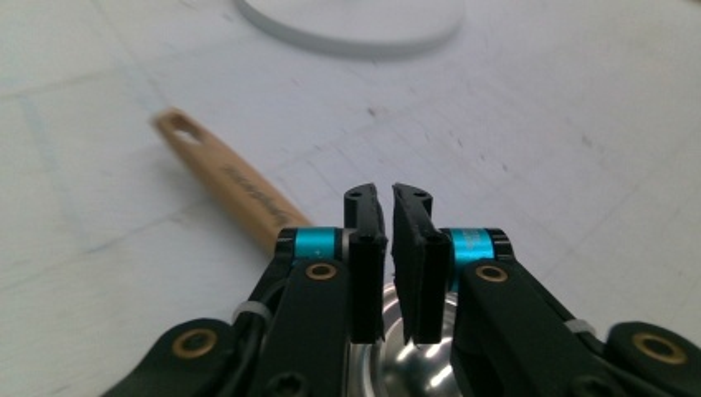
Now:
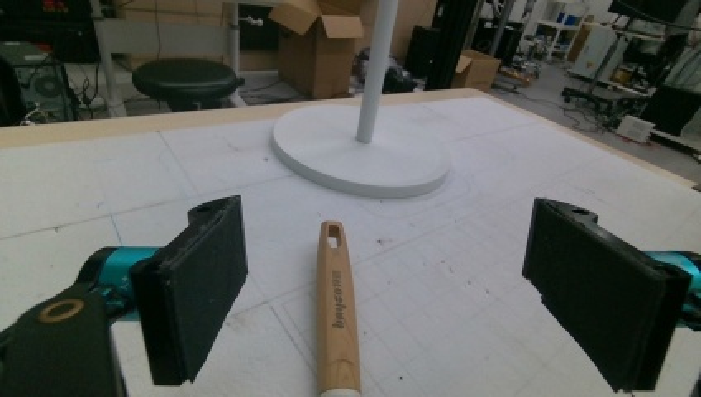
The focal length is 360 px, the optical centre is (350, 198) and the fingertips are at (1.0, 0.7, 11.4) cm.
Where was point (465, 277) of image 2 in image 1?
[477, 151]
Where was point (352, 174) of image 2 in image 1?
[338, 29]
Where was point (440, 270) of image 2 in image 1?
[447, 144]
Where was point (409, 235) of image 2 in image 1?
[409, 103]
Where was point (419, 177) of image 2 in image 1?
[422, 31]
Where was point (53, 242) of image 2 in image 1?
out of view
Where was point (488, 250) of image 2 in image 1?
[507, 118]
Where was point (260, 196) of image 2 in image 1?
[218, 62]
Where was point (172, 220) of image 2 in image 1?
[105, 99]
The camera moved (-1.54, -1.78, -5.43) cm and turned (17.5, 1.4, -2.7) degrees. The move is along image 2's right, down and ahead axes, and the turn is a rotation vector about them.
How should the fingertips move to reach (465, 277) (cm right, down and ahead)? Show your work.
In image 1: (477, 151)
Lens distortion: small
With the camera's turn undone = (477, 151) rotated by (-17.5, -1.4, 2.7) degrees = (468, 268)
Shift in y = 268 - 277 = -9 px, too small to triangulate
Depth ≈ 27.7 cm
Right of the camera = (x - centre x) · depth / focal length = (465 - 350) · 27.7 / 360 = 8.8 cm
Down from the camera = (y - centre y) · depth / focal length = (277 - 198) · 27.7 / 360 = 6.1 cm
Offset = (right, down, depth) - fingertips = (8.8, 6.1, 27.7) - (1.0, 0.7, 11.4) = (7.8, 5.4, 16.3) cm
Between the fingers? no
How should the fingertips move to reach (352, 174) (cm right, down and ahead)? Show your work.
In image 1: (338, 29)
Lens distortion: small
With the camera's turn undone = (338, 29) rotated by (-17.5, -1.4, 2.7) degrees = (335, 149)
Shift in y = 149 - 174 = -25 px
Pixels from centre = 149 - 198 = -49 px
Depth = (focal length · move down - pixels from centre · move ahead) / shift = (360 · (-1.78) - (-49) · (-5.43)) / (-25) = (-640.8 - 266.07) / (-25) = -906.87 / (-25) = 36.3 cm
Right of the camera = (x - centre x) · depth / focal length = (352 - 350) · 36.3 / 360 = 0.2 cm
Down from the camera = (y - centre y) · depth / focal length = (174 - 198) · 36.3 / 360 = -2.4 cm
Offset = (right, down, depth) - fingertips = (0.2, -2.4, 36.3) - (1.0, 0.7, 11.4) = (-0.8, -3.1, 24.9) cm
Between the fingers? no
